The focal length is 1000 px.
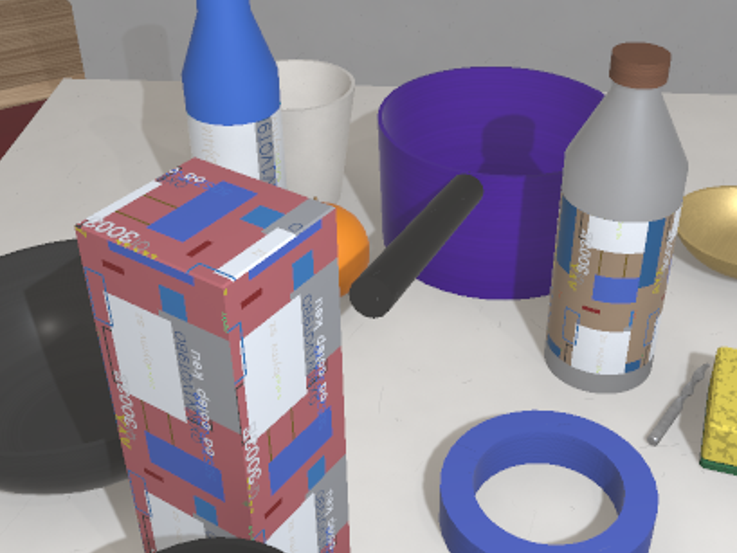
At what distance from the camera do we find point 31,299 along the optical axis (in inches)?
24.03

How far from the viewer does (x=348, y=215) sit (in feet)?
2.130

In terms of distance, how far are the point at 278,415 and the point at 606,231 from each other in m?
0.227

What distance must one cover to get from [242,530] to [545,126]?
0.456 m

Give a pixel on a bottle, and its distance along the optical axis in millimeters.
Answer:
(229, 62), 609 millimeters

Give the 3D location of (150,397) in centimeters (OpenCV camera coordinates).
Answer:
(-8.3, 4.6, 39.0)

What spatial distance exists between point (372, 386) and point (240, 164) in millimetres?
165

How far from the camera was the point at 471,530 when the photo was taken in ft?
1.562

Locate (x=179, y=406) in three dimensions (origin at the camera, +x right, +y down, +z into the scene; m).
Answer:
(-0.070, 0.048, 0.381)

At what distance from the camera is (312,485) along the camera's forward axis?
425 mm

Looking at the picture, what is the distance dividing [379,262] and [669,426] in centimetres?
20.0

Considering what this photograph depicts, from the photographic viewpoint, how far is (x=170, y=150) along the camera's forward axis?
0.845 meters

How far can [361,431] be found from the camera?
56.7 cm

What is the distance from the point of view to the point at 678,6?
38.07 inches

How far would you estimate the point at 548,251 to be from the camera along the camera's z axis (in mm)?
646
